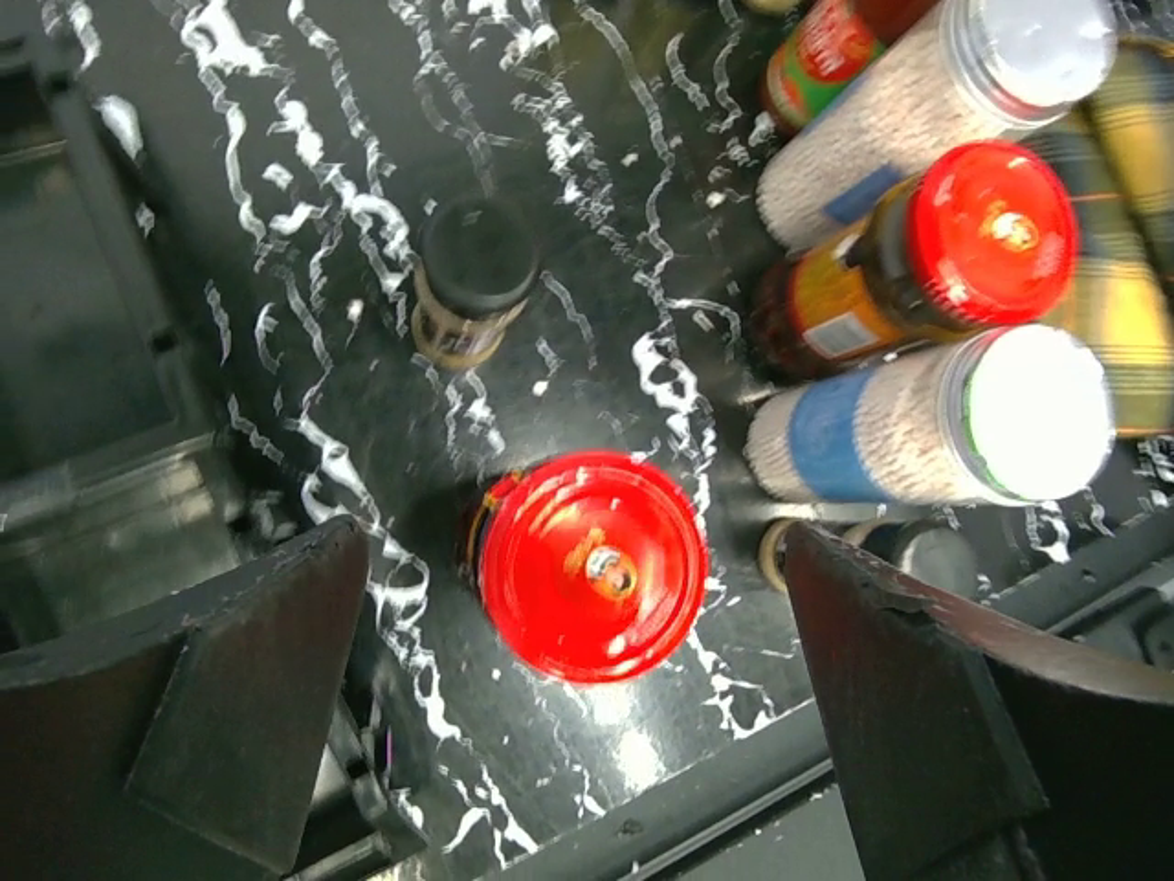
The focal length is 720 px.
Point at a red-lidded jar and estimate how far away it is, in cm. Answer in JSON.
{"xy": [584, 551], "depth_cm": 19.7}
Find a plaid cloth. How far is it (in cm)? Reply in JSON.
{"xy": [1114, 303], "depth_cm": 38.9}
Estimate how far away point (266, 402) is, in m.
0.31
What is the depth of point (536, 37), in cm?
35.0
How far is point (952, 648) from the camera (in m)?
0.08
